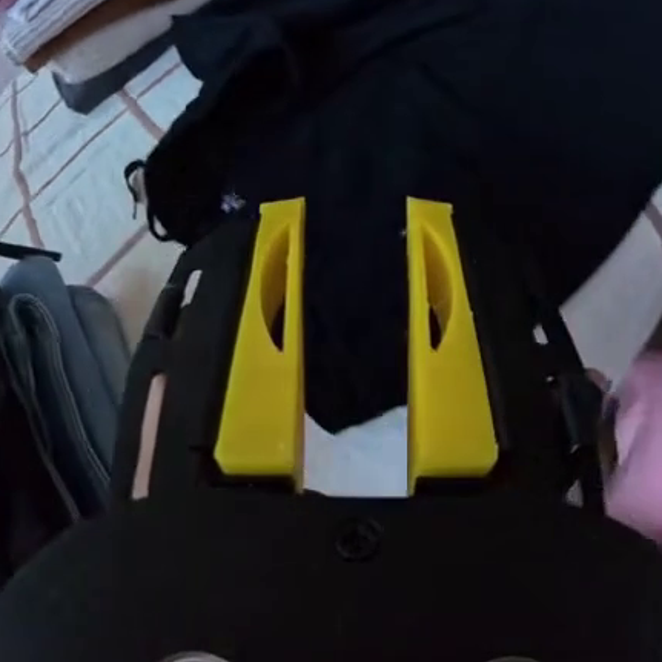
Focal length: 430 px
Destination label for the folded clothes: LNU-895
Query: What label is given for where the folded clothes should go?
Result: The folded clothes should go to LNU-895.
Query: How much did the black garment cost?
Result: Can't tell from the photo.
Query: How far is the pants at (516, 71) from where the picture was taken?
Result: about 0.321 m
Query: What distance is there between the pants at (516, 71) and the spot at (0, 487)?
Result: about 0.485 m
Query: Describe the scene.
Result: A black gripper with two yellow fingers is held over a large piece of dark clothing on a light surface with a pattern of lines. Folded grey-blue fabric lies to the left, more folded cloth is at the top left, and something pink is at the right edge.
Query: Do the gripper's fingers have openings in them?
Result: Yes, they do.
